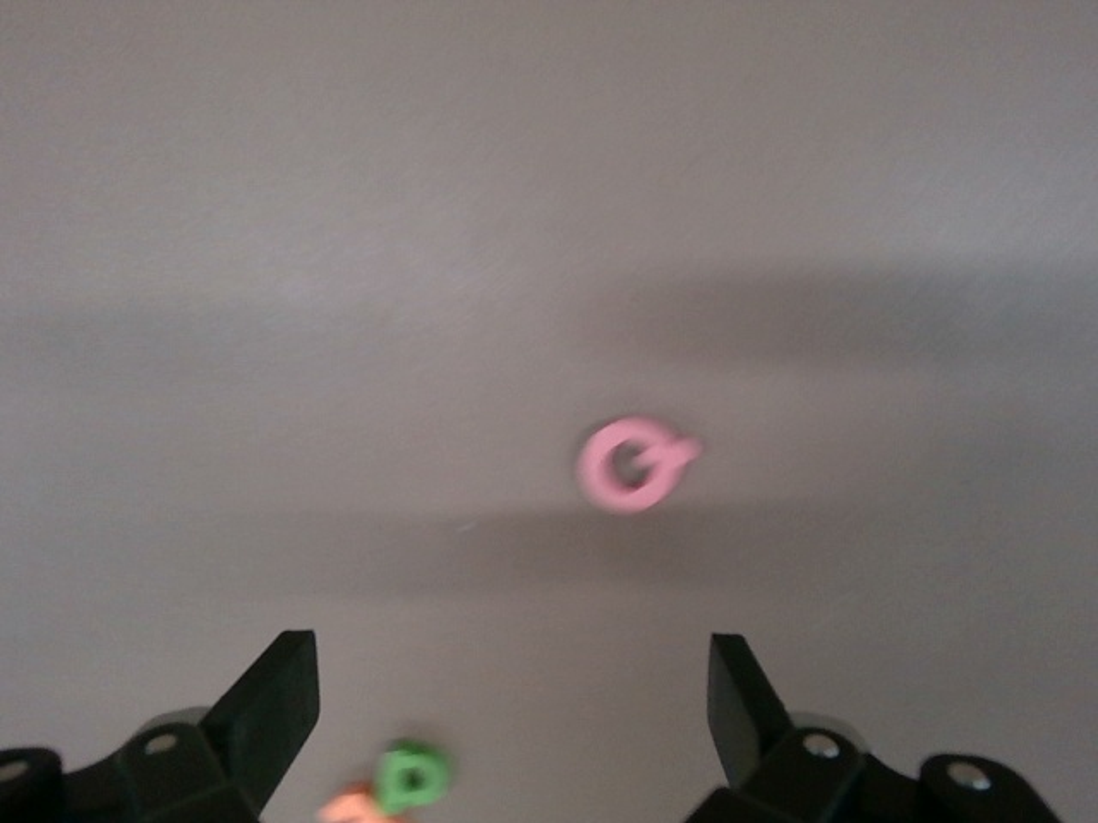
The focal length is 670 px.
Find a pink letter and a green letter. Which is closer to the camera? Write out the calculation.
Pink letter: at (632, 467), depth ≈ 24.2 cm
Green letter: at (410, 775), depth ≈ 27.5 cm
Depths: 24.2 < 27.5
Closer to the camera: pink letter
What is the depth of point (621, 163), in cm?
22.3
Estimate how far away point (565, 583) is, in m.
0.254
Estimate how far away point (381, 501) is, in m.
0.255
